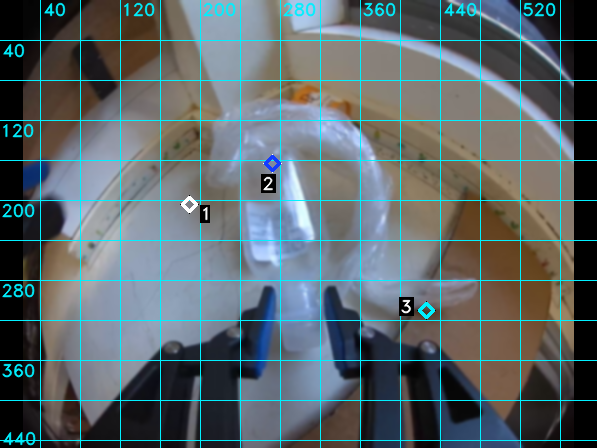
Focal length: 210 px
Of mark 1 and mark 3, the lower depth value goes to mark 3.
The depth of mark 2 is five inches.
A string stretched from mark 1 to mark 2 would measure five inches.
